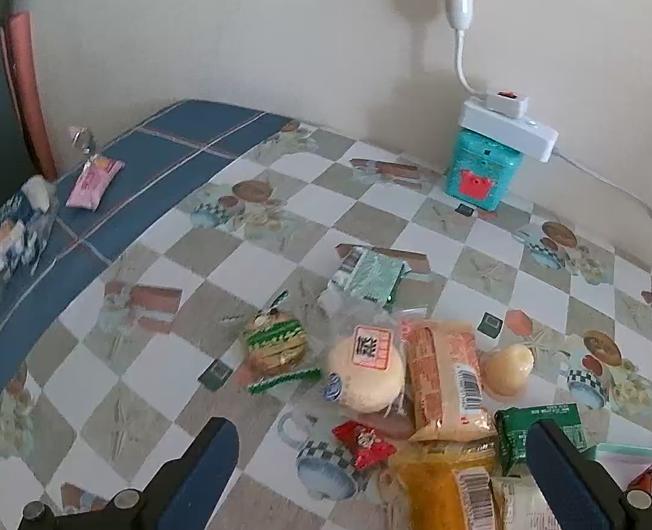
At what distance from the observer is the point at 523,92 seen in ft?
1.23

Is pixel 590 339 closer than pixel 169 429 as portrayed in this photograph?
No

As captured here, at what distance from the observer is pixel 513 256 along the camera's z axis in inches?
14.92

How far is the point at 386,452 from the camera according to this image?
0.22 metres

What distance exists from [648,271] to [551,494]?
0.49 metres

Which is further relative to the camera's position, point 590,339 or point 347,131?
point 347,131

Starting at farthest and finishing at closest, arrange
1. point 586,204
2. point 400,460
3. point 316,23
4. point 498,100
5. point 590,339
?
point 316,23 → point 586,204 → point 498,100 → point 590,339 → point 400,460

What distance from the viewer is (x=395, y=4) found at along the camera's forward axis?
1.284 feet

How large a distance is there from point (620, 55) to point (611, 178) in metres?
0.17

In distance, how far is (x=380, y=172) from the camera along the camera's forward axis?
0.48m

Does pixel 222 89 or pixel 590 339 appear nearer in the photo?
pixel 590 339

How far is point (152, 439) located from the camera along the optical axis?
234mm

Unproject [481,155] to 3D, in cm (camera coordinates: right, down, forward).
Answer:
(17.1, -13.0, 38.4)

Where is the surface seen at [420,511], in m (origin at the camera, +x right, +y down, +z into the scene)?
(0.055, 0.151, 0.187)

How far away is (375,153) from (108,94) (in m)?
0.77

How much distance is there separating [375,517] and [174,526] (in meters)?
0.19

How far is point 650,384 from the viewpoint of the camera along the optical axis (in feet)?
0.86

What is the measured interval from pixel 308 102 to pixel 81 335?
458 millimetres

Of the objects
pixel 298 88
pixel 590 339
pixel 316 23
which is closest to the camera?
pixel 590 339

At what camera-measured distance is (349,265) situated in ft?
1.06

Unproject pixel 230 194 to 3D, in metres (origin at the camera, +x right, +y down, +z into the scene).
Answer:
(-0.116, -0.086, 0.434)

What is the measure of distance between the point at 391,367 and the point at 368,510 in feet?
0.33

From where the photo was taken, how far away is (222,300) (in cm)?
32.5
